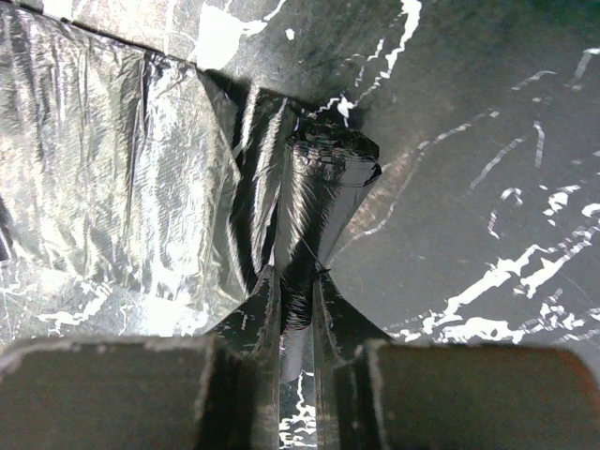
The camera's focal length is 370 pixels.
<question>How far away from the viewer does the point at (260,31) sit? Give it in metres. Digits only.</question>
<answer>0.112</answer>
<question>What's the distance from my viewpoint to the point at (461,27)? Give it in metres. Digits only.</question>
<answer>0.107</answer>
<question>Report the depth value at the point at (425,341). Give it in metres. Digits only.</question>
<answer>0.191</answer>
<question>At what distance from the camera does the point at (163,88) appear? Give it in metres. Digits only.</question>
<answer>0.124</answer>
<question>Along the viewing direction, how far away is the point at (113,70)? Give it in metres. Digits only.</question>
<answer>0.122</answer>
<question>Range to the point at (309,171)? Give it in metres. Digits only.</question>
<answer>0.104</answer>
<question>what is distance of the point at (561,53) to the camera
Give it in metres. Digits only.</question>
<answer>0.109</answer>
